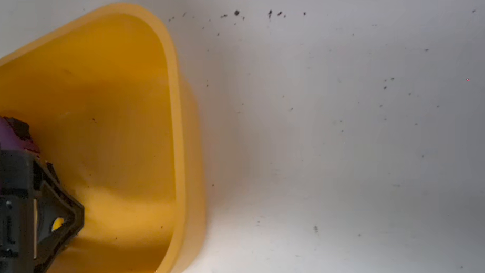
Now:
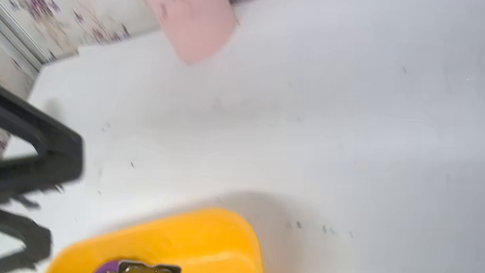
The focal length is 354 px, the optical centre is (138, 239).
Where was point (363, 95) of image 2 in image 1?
out of view
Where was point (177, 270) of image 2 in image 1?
moved
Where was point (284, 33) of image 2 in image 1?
out of view
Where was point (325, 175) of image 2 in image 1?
out of view
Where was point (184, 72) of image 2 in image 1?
out of view
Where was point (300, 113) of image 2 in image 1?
out of view
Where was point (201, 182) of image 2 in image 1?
out of view
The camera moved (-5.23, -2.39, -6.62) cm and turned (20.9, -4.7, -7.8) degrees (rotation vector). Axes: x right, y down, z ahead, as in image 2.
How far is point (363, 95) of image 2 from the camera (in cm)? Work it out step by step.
Match in image 1: out of view, so can't triangulate
Depth ≈ 34.4 cm
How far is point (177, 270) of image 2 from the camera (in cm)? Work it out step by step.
Match in image 1: it moved, so can't triangulate
Depth ≈ 10.5 cm
